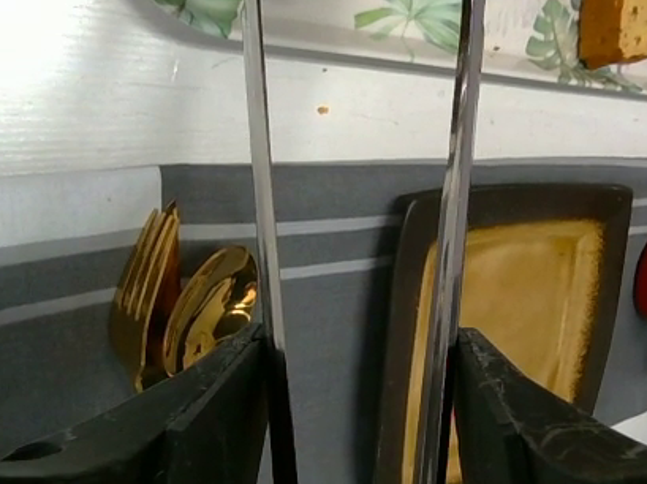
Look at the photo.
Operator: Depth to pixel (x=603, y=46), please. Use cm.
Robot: It's 33.4 centimeters away.
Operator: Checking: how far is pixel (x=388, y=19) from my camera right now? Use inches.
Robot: 10.8 inches from the camera.
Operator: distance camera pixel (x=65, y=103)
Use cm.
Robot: Estimated at 21.6 centimeters.
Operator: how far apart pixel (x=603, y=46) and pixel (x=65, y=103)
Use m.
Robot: approx 0.274 meters
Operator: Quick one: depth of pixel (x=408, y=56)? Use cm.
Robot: Depth: 28.4 centimeters.
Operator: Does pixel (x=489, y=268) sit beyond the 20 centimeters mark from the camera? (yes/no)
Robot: yes
